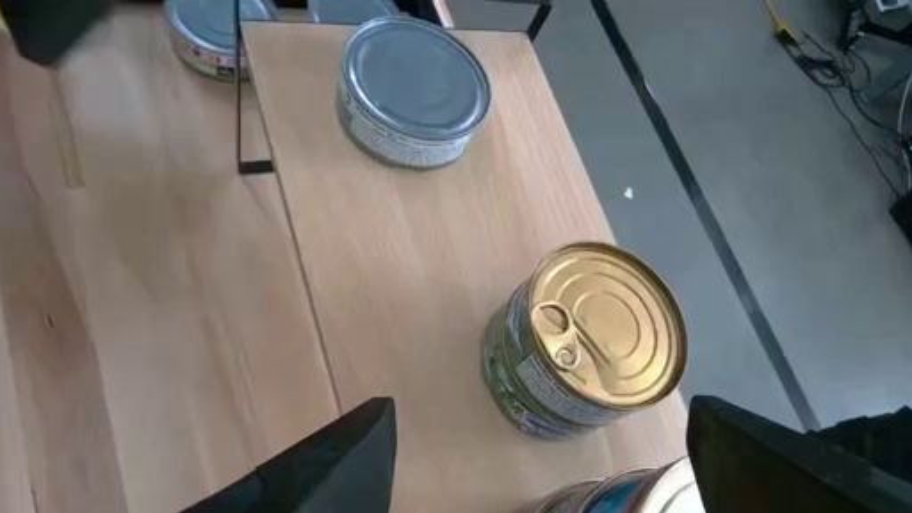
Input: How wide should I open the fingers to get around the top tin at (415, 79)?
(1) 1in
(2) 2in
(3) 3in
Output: 3
